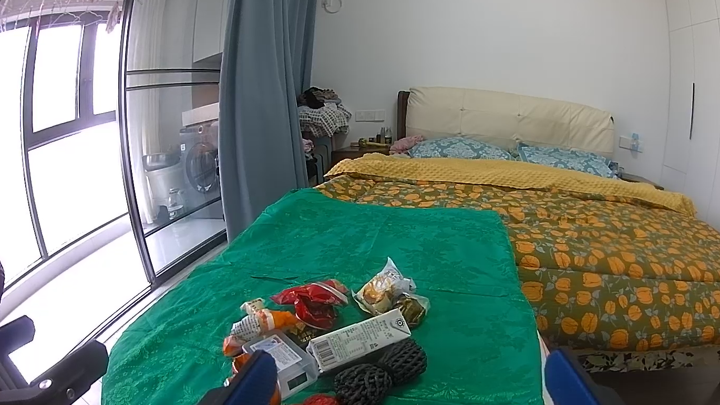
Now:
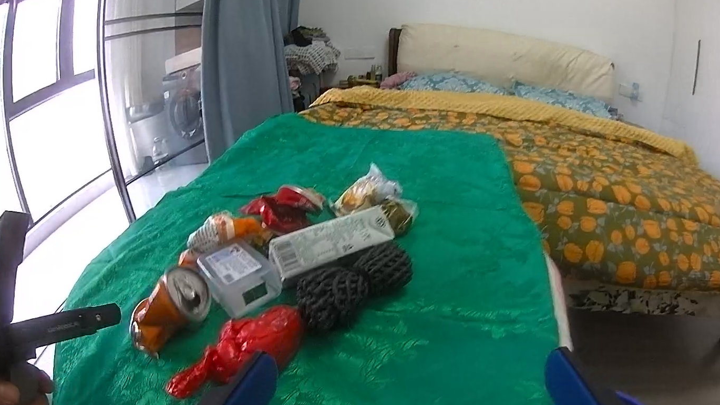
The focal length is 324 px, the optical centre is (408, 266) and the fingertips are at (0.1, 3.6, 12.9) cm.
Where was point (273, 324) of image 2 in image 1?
out of view
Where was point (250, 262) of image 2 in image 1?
[292, 354]
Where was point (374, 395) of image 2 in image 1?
out of view
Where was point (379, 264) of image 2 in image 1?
[400, 360]
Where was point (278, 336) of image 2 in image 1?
out of view
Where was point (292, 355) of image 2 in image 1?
out of view
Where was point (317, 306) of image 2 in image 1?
[353, 397]
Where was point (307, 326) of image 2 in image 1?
out of view
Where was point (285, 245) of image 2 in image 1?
[323, 345]
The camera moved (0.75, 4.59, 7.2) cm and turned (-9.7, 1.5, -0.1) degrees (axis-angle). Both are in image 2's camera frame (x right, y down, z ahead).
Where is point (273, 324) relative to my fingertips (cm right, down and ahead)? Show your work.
In image 1: out of view, so can't triangulate
Depth ≈ 22.1 cm
Right of the camera ≈ -10.0 cm
Down from the camera ≈ 4.3 cm
From the fingertips = (right, down, depth) − fingertips = (-10.0, 4.3, 22.1) − (0.1, 3.6, 12.9) = (-10.1, 0.7, 9.2) cm
Between the fingers? no
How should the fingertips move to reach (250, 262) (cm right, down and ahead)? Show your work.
In image 1: (292, 354)
Lens distortion: too large to triangulate
Depth ≈ 28.8 cm
Right of the camera ≈ -15.3 cm
Down from the camera ≈ -0.3 cm
From the fingertips = (right, down, depth) − fingertips = (-15.3, -0.3, 28.8) − (0.1, 3.6, 12.9) = (-15.4, -3.9, 15.9) cm
Between the fingers? no
